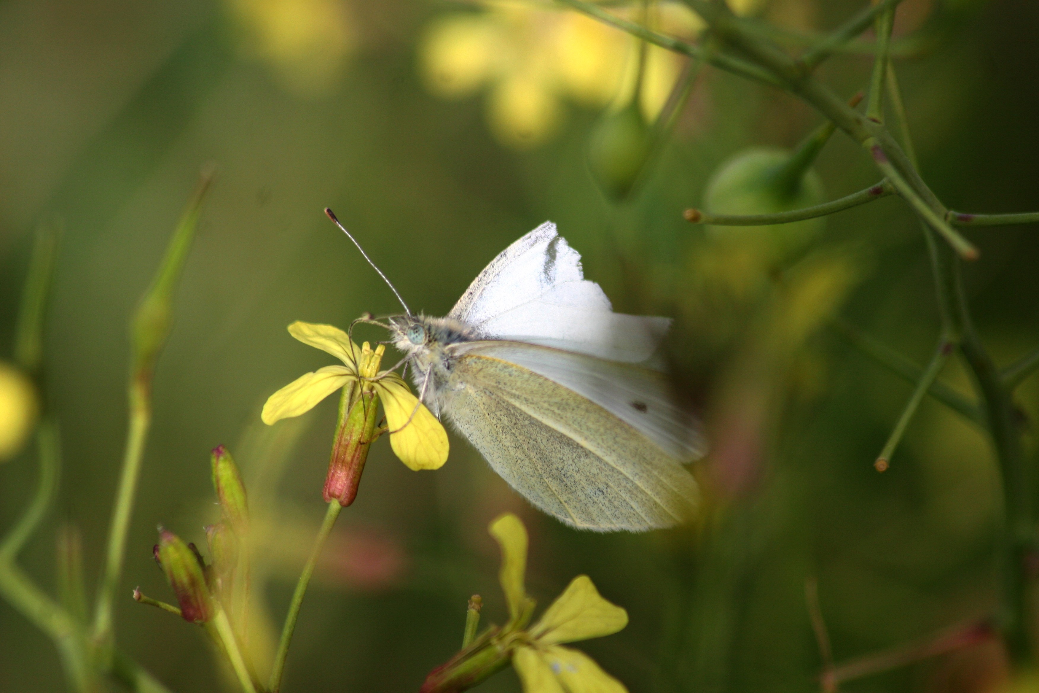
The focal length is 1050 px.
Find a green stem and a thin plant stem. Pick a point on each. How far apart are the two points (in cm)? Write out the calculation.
Green stem: at (1003, 449), depth ≈ 9.5 cm
Thin plant stem: at (138, 402), depth ≈ 10.4 cm
Difference across the image ≈ 8.1 cm
Depth difference = 10.4 - 9.5 = 0.9 cm
Straight-line distance = sqrt(difference across the image^2 + depth difference^2) = sqrt(8.1^2 + 0.9^2) = 8.1 cm
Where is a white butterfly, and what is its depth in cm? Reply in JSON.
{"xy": [557, 391], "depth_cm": 11.3}
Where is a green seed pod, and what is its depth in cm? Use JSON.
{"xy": [765, 198], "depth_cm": 10.5}
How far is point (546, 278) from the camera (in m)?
0.106
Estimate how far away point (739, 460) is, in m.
0.127
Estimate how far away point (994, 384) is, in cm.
9.2
